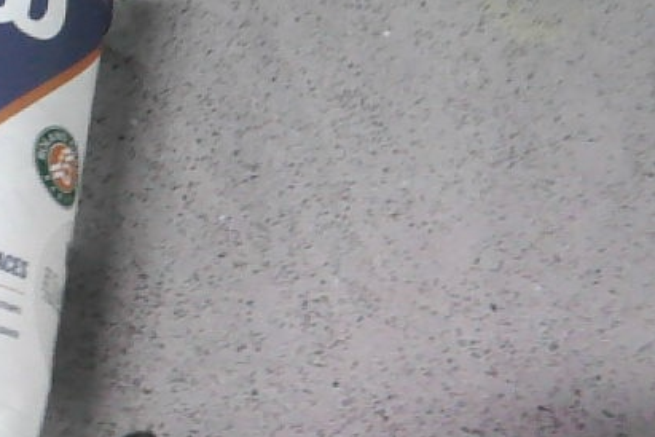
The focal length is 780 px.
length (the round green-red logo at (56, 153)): 3.1 centimeters
